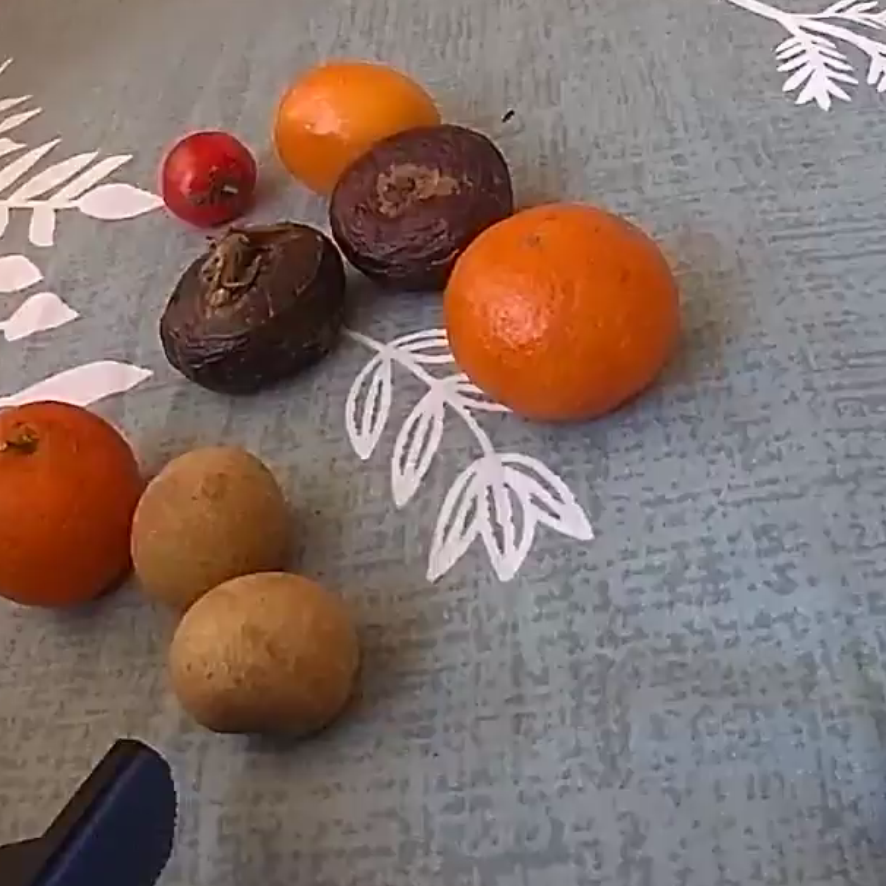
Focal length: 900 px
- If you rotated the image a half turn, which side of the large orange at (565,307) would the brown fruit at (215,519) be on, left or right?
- Right
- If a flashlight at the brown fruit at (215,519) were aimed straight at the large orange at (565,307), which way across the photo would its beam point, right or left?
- Right
